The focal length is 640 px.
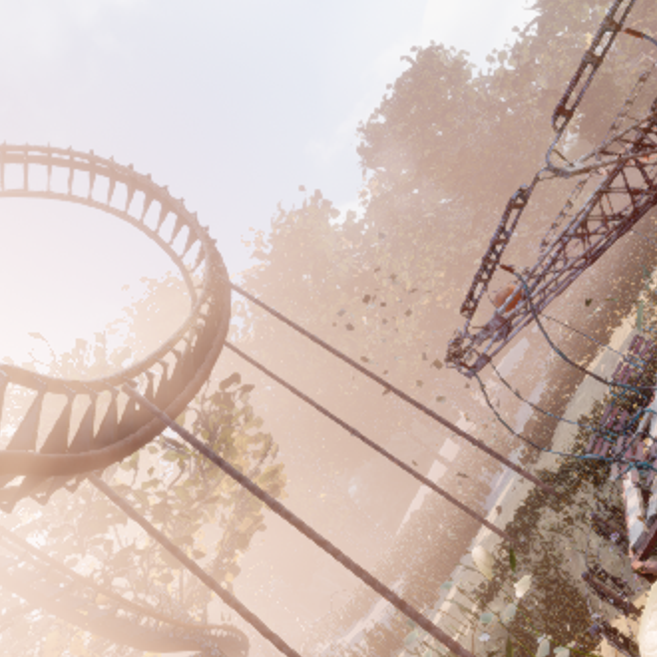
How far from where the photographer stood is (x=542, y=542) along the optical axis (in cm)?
1674

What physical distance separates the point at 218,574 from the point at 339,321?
41.6 metres

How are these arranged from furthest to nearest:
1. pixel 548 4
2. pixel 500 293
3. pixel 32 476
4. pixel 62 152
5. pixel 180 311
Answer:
pixel 180 311, pixel 548 4, pixel 62 152, pixel 500 293, pixel 32 476

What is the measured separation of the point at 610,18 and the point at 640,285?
900 inches

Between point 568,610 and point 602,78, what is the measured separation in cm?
4381

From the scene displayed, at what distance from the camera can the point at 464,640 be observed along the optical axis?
64.0ft

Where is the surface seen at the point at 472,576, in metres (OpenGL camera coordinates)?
(5.11, -8.89, -25.22)

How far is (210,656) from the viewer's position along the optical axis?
81.3 feet

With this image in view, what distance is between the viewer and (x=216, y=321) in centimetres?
1902

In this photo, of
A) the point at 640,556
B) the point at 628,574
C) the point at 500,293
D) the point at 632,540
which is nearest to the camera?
the point at 640,556

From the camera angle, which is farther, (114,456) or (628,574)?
(628,574)

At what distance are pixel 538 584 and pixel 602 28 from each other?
13.4m

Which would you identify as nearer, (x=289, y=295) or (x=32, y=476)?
(x=32, y=476)

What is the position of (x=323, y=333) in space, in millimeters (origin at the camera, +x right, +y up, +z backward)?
(-896, -96, -66211)

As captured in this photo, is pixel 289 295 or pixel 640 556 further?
pixel 289 295

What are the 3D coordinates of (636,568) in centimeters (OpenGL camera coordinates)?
(401, -310, -930)

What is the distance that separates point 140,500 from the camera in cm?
2241

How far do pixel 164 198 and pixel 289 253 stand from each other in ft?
177

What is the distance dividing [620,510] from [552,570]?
2697mm

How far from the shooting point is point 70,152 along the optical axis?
2262 cm

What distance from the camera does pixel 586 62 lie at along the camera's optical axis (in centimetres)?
581

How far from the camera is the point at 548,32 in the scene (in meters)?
61.6

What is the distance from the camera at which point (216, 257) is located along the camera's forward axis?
22357 mm
